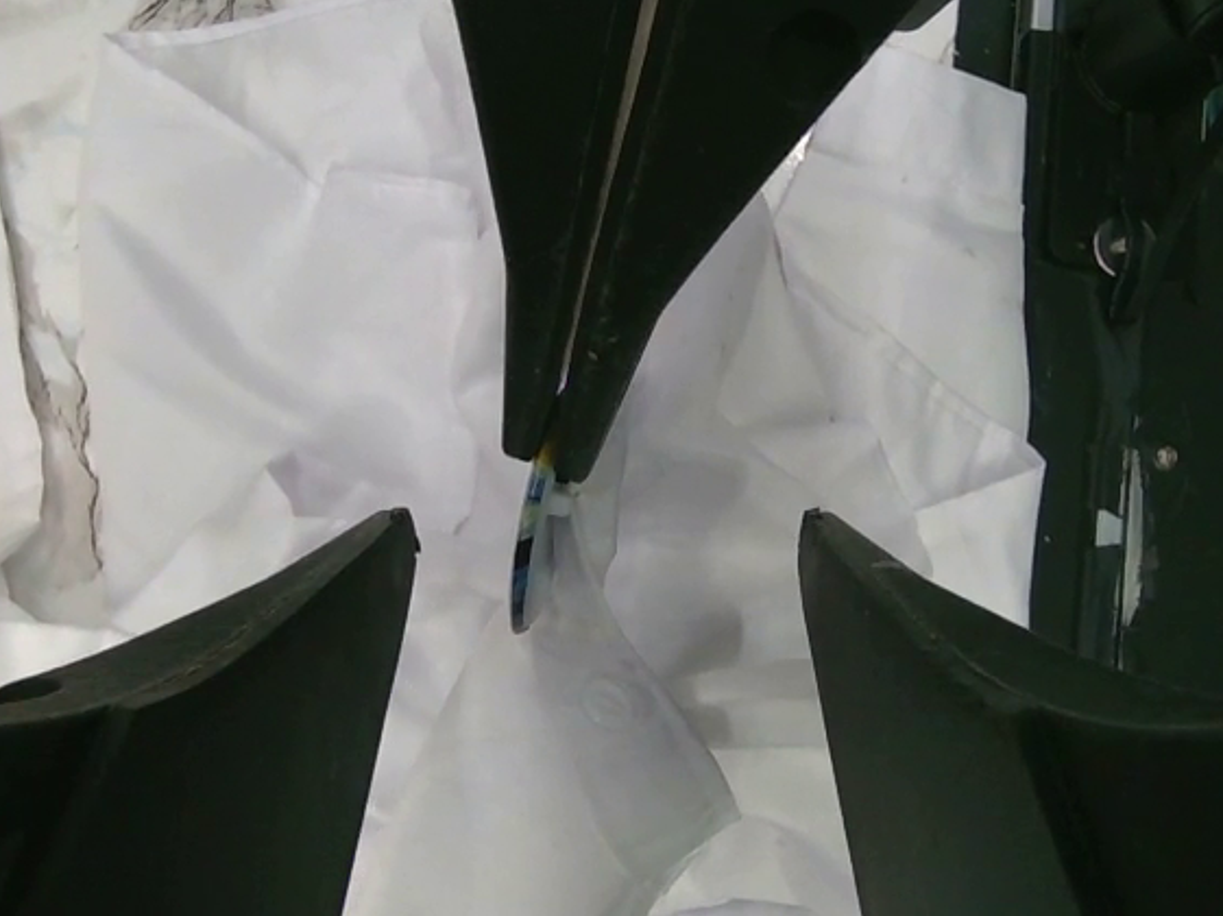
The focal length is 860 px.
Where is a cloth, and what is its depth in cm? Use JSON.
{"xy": [229, 328], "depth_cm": 34.1}
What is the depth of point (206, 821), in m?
0.080
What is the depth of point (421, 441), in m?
0.343
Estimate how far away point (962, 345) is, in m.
0.374
